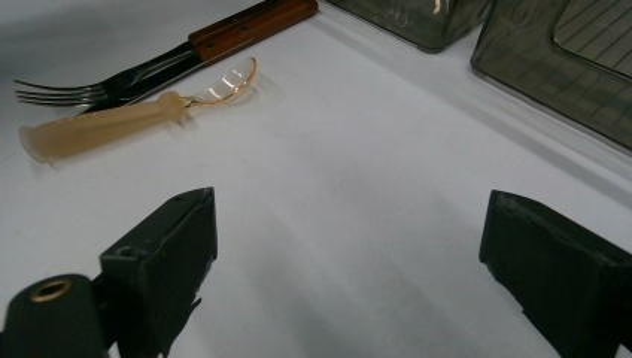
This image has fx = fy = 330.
**In this picture, how far from the camera is the surface at (x=558, y=157)? Report lengths in cm. Roughly is fine. Number only.**
15

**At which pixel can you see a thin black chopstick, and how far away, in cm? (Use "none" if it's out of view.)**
none

